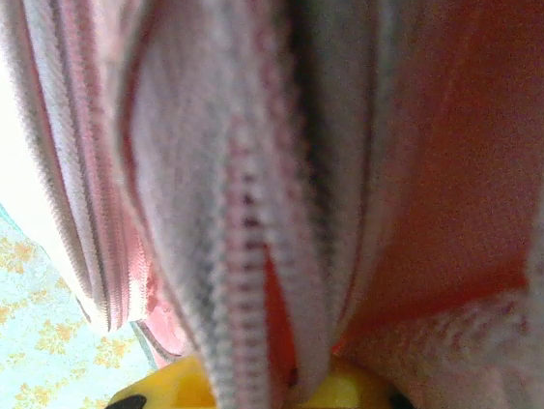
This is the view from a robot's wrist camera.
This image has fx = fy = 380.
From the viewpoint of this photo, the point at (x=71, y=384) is 57.9 centimeters away.
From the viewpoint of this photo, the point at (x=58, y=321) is 58.1 centimeters away.
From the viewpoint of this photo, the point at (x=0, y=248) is 55.3 centimeters away.
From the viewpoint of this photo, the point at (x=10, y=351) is 54.1 centimeters away.
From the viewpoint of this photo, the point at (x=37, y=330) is 56.4 centimeters away.
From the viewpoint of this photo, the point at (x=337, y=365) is 7.4 centimeters away.
